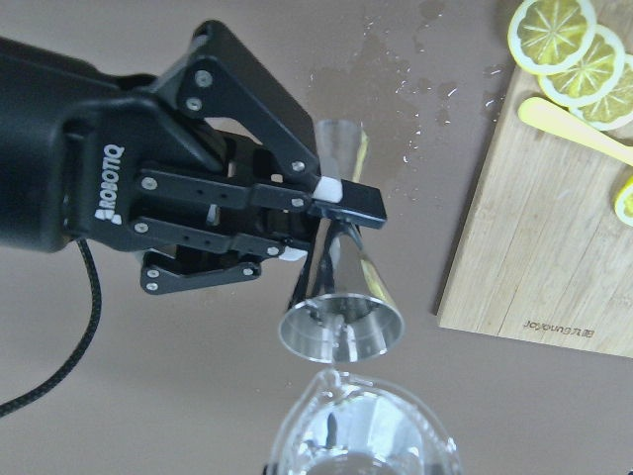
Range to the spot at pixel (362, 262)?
About 180mm.
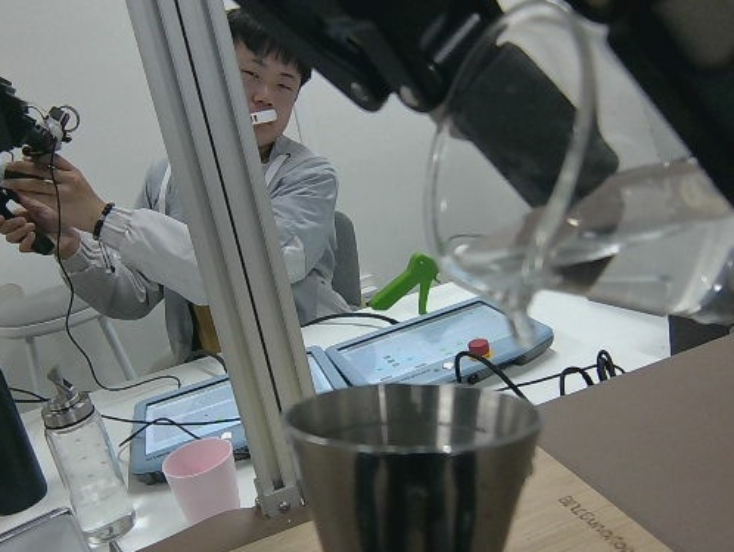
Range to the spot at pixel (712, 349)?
About 695mm.
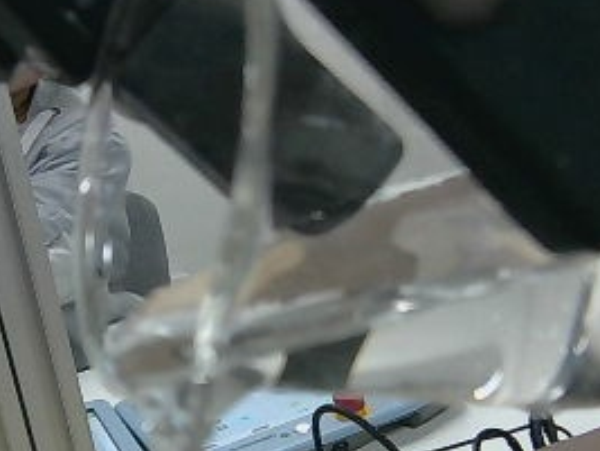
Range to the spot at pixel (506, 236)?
About 125mm.
